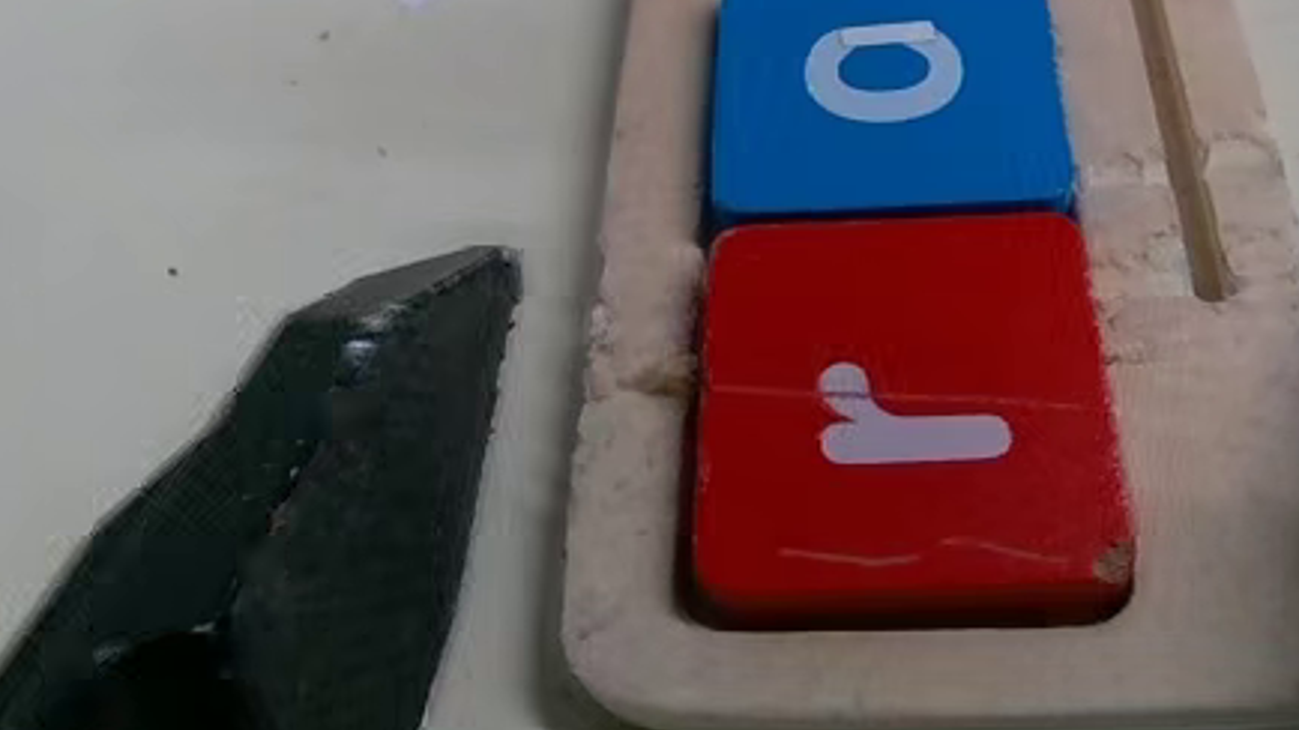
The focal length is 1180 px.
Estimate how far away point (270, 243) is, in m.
0.111
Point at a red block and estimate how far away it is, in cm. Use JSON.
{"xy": [908, 438], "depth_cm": 8.6}
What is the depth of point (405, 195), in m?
0.114
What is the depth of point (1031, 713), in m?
0.081
